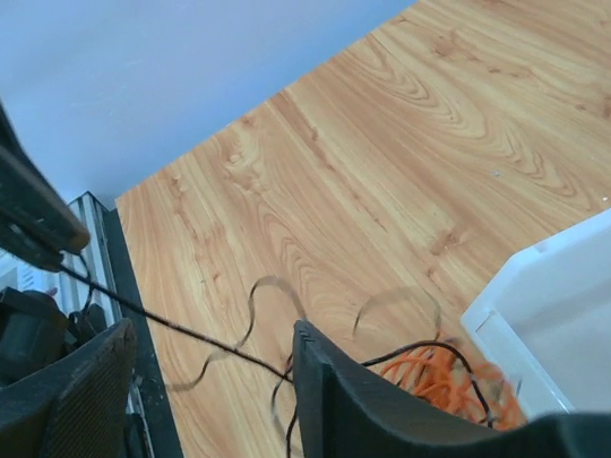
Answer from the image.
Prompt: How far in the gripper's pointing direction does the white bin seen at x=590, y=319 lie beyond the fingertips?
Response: Roughly 10.8 centimetres.

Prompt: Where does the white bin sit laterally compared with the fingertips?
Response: Right: 25.1 centimetres.

